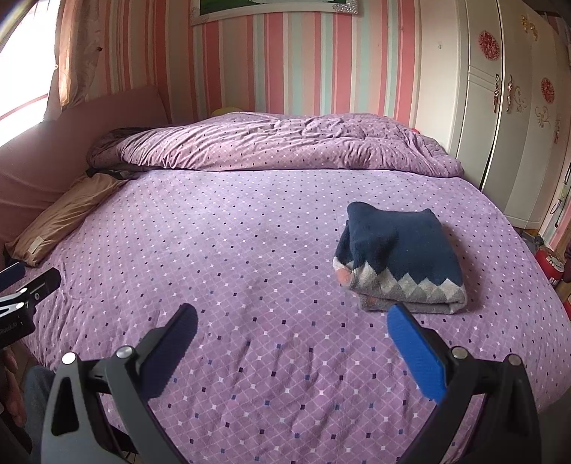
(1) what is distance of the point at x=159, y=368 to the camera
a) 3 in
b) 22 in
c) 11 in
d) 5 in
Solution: a)
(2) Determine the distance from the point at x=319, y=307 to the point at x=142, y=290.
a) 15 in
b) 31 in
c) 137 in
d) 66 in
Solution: a)
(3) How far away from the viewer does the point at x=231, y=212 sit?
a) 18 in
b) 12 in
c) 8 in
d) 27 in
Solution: d)
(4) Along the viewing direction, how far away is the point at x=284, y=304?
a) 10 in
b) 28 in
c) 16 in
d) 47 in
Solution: c)
